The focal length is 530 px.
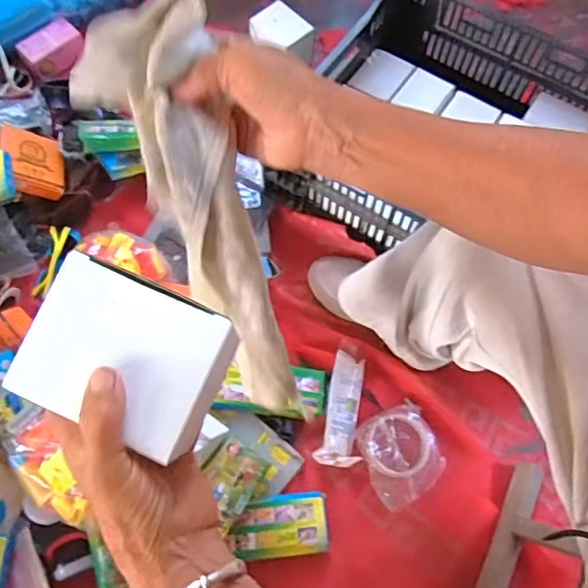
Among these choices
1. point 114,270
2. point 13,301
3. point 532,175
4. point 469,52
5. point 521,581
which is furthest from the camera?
point 469,52

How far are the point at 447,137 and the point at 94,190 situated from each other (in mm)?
698

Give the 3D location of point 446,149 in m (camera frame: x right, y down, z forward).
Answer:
(0.091, -0.087, 0.328)

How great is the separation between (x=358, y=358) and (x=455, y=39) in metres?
0.56

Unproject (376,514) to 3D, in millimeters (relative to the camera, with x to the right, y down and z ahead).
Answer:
(112, 299, 721)

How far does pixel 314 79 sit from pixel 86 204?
2.151 feet

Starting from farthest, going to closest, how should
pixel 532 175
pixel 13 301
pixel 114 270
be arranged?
pixel 13 301, pixel 532 175, pixel 114 270

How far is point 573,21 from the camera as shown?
1.07 meters

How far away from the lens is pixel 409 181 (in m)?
0.34

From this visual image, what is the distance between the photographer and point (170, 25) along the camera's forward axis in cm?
29.3

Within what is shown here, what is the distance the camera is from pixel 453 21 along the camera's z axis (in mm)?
898

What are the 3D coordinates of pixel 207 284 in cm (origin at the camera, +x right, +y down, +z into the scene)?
(-7.4, -0.8, 45.5)

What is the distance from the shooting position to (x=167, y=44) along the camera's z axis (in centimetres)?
30.1

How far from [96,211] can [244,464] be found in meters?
0.48

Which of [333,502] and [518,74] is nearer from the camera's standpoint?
[333,502]

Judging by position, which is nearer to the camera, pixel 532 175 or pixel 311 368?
pixel 532 175

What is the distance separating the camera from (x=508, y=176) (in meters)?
0.32

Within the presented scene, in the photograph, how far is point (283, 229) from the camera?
2.777 ft

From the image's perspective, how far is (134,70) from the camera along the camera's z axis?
31.2 centimetres

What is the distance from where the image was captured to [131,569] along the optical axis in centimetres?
25.4

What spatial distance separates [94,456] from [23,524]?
54.8 cm

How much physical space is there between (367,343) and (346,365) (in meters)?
0.06

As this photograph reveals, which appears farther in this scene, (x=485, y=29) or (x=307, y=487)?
(x=485, y=29)
